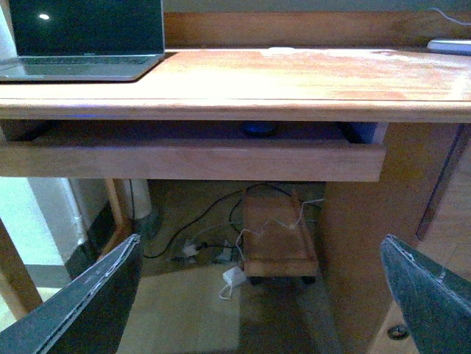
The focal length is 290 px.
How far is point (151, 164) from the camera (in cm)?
38.8
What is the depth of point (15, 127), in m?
0.401
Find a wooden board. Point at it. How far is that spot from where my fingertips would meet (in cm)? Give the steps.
Where the fingertips would meet: at (258, 246), depth: about 10.0 cm
Wooden board: at (282, 251), depth: about 96.5 cm
Forward = object depth - fingertip depth = 96.5 - 10.0 = 86.5 cm
Right of the fingertips: about 14.5 cm
Down from the fingertips: about 21.0 cm
Distance = sqrt(forward^2 + right^2 + down^2) = sqrt(86.5^2 + 14.5^2 + 21.0^2) = 90.2 cm
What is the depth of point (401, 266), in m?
0.090
